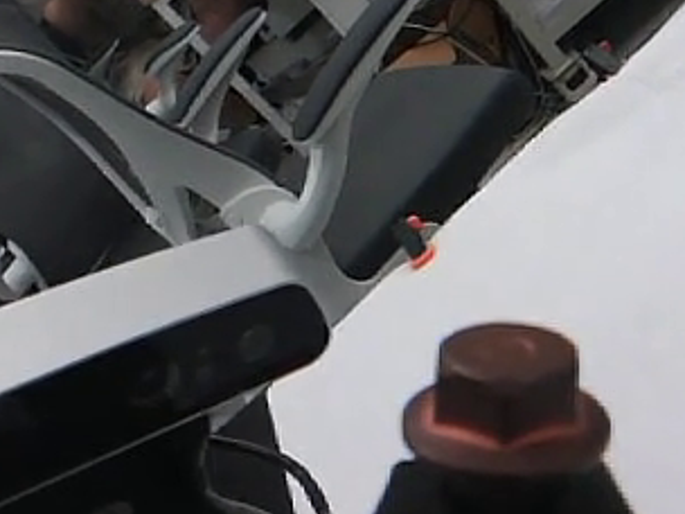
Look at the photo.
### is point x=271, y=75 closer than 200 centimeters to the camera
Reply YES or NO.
NO.

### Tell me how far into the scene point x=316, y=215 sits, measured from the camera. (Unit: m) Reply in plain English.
From where the picture was taken, point x=316, y=215 is about 1.499 meters away.

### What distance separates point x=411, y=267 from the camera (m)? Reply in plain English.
From the viewpoint of this photo, point x=411, y=267 is 0.691 meters away.

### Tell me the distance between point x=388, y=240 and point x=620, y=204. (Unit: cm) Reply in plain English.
In the real scene, point x=388, y=240 and point x=620, y=204 are separated by 102.8 centimeters, point to point.

